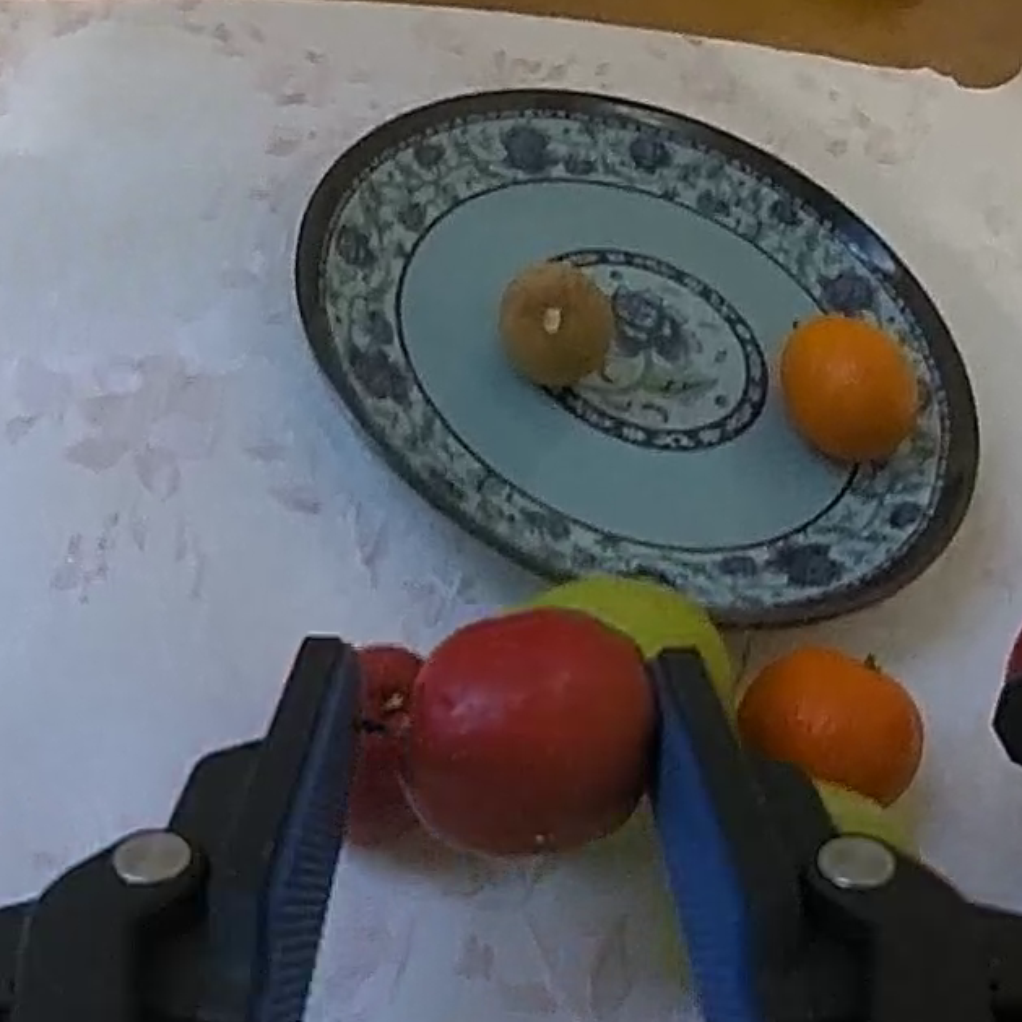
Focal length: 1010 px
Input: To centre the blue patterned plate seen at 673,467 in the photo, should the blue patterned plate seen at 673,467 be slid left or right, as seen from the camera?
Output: left
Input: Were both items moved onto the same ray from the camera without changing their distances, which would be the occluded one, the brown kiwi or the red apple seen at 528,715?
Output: the brown kiwi
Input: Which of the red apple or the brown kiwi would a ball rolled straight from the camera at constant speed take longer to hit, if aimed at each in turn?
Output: the brown kiwi
